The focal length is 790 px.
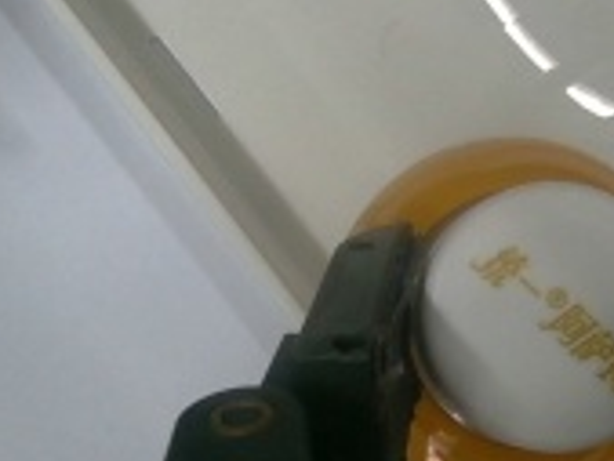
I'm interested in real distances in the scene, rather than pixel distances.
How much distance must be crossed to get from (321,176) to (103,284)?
7.8 centimetres

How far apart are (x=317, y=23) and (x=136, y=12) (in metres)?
0.059

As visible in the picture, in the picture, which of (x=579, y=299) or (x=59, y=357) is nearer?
(x=579, y=299)

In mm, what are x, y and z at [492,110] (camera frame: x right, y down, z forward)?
(61, -39, 253)

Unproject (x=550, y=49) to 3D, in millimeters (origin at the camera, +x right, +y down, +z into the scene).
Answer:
(80, -60, 252)

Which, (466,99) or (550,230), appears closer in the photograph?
(550,230)

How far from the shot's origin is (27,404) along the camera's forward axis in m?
0.266

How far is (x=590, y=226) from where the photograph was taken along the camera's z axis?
8.9cm

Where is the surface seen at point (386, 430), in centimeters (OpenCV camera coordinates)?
(0.8, 2.0, 7.7)

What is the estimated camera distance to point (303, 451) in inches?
2.67

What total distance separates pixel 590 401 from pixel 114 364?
0.662 ft

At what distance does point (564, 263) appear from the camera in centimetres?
8.8

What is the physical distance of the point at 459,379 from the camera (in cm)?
9.1

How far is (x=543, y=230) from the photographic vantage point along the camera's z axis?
90 mm

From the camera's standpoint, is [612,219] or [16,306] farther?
[16,306]

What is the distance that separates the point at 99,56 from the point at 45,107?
51 mm

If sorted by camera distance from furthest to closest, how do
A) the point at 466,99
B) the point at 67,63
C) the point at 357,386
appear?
the point at 67,63
the point at 466,99
the point at 357,386

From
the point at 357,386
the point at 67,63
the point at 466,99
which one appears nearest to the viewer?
the point at 357,386

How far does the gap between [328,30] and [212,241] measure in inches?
3.09

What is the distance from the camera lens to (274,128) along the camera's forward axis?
263mm

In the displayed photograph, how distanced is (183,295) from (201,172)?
49mm

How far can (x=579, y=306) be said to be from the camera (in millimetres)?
87

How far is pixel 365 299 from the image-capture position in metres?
0.088
